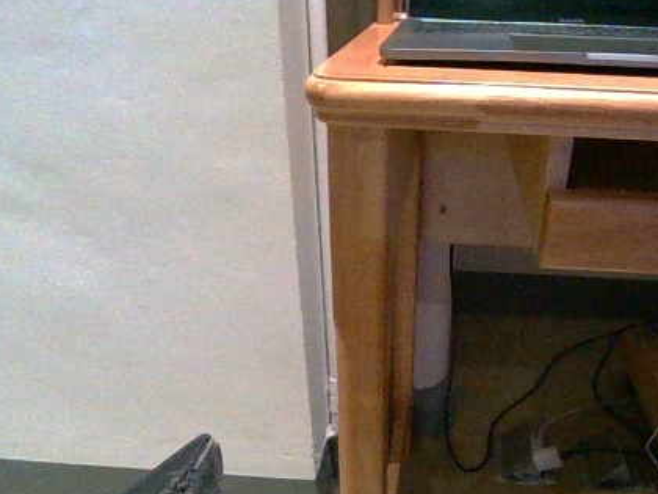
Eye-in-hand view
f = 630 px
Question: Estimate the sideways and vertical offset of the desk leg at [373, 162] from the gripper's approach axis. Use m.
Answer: Shift 0.032m to the left and 0.032m down.

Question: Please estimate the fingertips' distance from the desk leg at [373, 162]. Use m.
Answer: 0.308m away.

